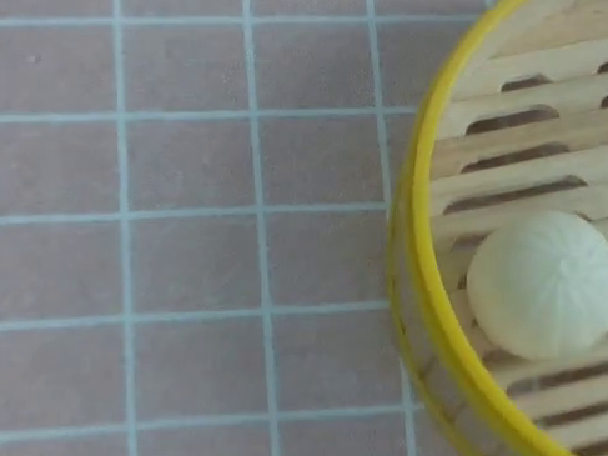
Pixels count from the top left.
**Please estimate how far the spot at (16,367) lies from the spot at (418,54).
A) 0.19m
B) 0.12m**
A) 0.19m

**Camera-to-spot at (532,231) range?
A) 0.35m
B) 0.08m
C) 0.17m**
A) 0.35m

**Please give distance of the spot at (371,235) from the spot at (465,410).
A) 0.09m
B) 0.03m
C) 0.05m**
A) 0.09m

**What's the camera depth reading for the spot at (486,151)?
A) 0.85m
B) 0.40m**
B) 0.40m

